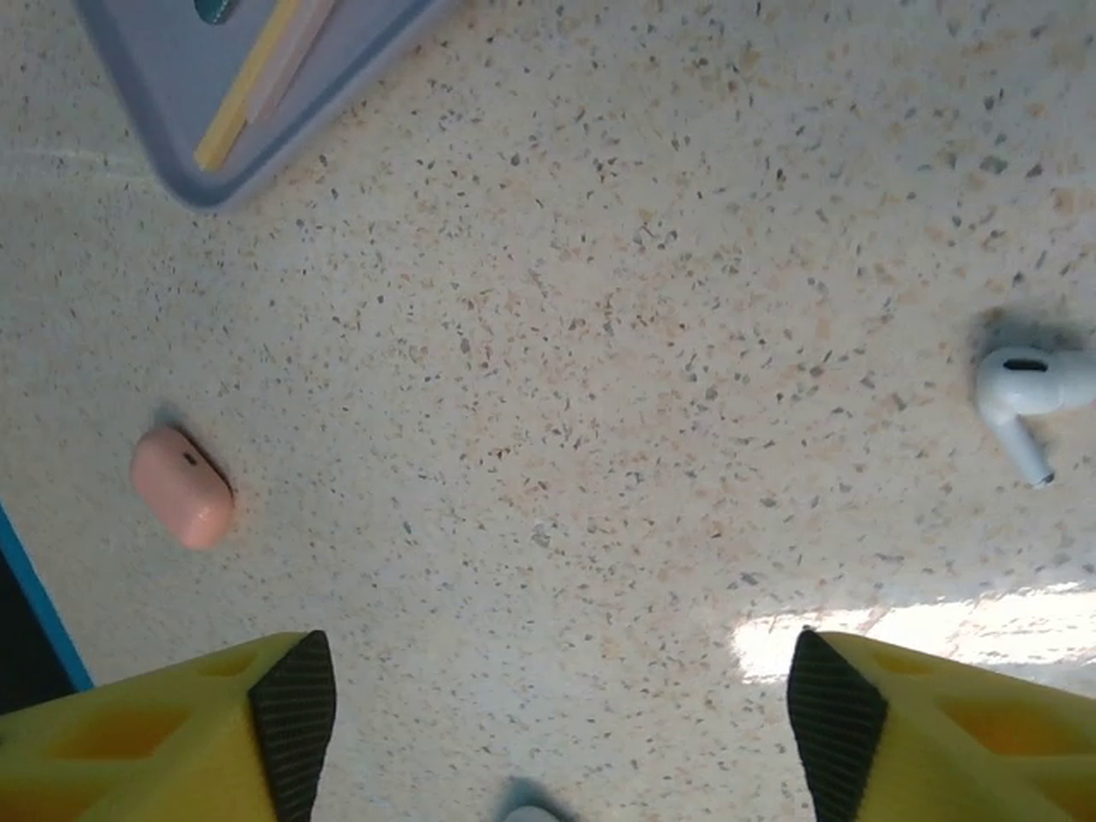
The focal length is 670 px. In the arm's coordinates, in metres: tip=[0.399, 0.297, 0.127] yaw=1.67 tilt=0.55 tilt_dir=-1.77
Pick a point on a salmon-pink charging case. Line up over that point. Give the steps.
Salmon-pink charging case: at (177, 480)
Going straight down, the gripper lands at: (764, 434)
Error right in the image: about -0.265 m
Error up in the image: about -0.059 m
Image right, in the arm's axes = (cos(yaw), sin(yaw)) = (cos(1.67), sin(1.67)) = (-0.099, 0.995)
Image up, in the arm's axes = (-sin(yaw), cos(yaw)) = (-0.995, -0.099)
Move = error right * image right + error up * image up = -0.265 * (-0.099, 0.995) + (-0.059) * (-0.995, -0.099) = (0.085, -0.258) m
Target = tip + move = (0.399, 0.297) + (0.085, -0.258) = (0.484, 0.039) m
Length of the move = sqrt(0.085^2 + (-0.258)^2) = 0.272 m
Already lined up (within 0.02 m)? 0.272 >= 0.02, so no
